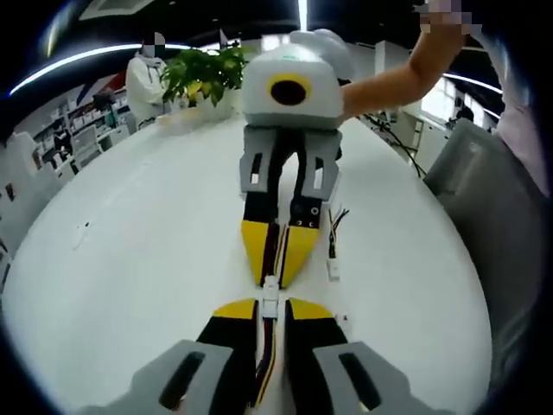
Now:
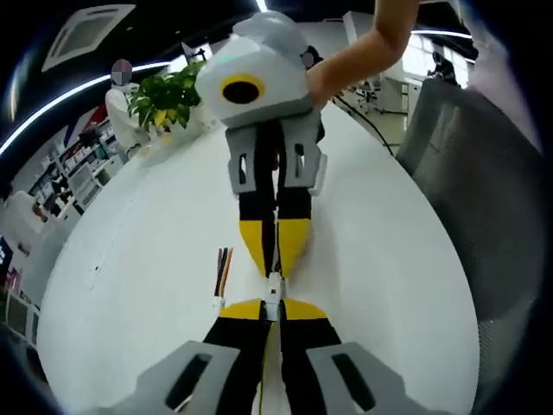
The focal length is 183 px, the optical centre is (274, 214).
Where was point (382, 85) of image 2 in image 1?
[399, 117]
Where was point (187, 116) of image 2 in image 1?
[219, 95]
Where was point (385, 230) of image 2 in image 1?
[426, 236]
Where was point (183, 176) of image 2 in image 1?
[210, 150]
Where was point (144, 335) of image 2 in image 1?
[140, 321]
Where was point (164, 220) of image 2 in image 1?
[185, 186]
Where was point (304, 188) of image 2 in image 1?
moved
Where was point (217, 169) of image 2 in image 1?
hidden
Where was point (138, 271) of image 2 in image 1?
[142, 237]
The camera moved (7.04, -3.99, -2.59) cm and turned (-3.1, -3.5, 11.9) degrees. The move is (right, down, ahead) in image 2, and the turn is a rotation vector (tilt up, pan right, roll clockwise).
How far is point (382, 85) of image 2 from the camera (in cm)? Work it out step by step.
In image 1: (399, 117)
Lens distortion: too large to triangulate
Depth ≈ 233.0 cm
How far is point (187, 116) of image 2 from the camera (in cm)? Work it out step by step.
In image 1: (219, 95)
Lens distortion: too large to triangulate
Depth ≈ 51.6 cm
